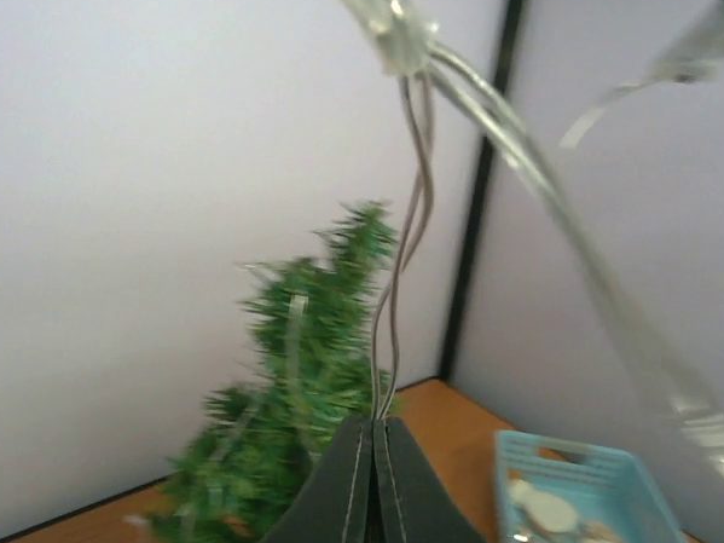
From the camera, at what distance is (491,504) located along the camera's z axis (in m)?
0.69

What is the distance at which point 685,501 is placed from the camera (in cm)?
74.4

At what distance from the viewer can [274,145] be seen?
652mm

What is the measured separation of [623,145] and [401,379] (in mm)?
609

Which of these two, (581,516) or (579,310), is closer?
(581,516)

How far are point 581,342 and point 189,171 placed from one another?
2.347 ft

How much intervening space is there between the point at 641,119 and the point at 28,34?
80.9cm

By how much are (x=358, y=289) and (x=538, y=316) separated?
759 millimetres

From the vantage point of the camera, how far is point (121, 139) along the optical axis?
528 millimetres

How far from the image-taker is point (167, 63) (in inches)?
20.94

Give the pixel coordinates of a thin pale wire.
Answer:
[397,277]

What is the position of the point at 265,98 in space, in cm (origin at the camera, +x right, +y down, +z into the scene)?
(-12.7, -22.7, 62.1)

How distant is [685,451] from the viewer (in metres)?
0.74

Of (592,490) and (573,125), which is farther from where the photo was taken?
(573,125)

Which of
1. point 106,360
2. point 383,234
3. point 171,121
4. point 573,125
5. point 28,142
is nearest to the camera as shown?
point 383,234

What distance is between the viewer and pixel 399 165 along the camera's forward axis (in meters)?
0.81

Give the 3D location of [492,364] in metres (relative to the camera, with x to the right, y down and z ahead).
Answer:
(0.281, 0.200, 1.011)

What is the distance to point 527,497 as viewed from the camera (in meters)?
0.69
